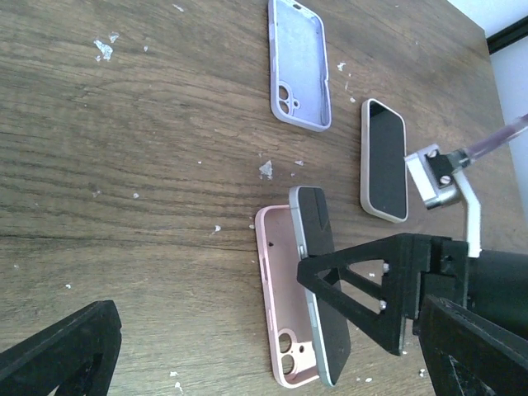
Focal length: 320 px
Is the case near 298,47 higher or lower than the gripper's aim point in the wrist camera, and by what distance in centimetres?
7.6 cm up
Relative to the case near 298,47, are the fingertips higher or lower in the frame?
lower
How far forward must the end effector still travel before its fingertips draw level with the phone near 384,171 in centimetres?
29.7 cm
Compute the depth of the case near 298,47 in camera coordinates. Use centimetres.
36.3 cm
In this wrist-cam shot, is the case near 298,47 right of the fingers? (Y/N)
Y
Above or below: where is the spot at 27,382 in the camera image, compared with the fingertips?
below
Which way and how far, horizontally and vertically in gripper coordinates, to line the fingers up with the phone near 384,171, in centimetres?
14.0 cm to the right, then 6.0 cm down
